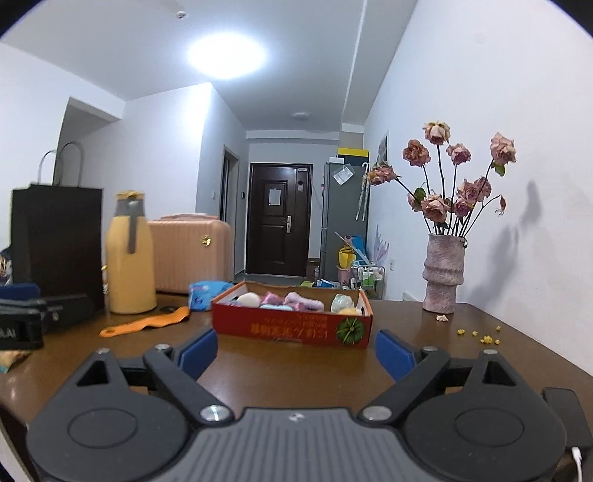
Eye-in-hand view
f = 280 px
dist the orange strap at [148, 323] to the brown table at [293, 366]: 0.359 m.
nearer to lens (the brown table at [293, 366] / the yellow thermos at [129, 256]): The brown table.
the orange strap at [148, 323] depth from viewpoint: 0.563 m.
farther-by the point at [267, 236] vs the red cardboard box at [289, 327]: 4.660 m.
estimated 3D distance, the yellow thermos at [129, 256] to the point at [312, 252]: 4.646 m.
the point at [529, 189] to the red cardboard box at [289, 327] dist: 0.763 m.
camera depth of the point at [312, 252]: 5.181 m.
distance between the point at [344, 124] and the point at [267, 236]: 2.494 m.
